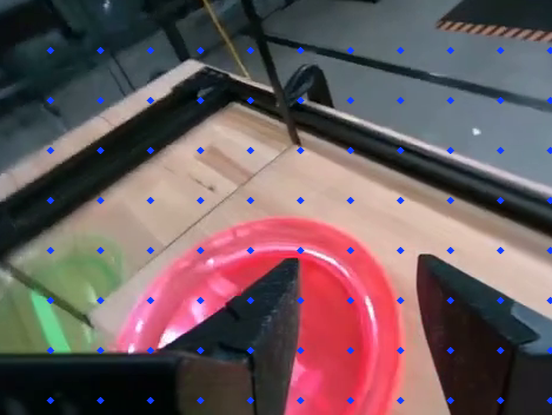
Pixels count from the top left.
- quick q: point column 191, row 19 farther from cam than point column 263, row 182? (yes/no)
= yes
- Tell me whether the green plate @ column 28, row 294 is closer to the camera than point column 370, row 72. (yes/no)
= yes
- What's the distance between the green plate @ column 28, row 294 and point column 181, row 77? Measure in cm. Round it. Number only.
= 36
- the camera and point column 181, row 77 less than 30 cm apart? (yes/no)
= no
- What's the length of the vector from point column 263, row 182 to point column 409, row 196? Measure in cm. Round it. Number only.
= 14
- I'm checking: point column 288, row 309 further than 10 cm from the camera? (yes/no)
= no
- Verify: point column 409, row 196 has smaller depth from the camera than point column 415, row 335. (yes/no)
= no
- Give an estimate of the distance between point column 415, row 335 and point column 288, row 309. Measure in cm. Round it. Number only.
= 16
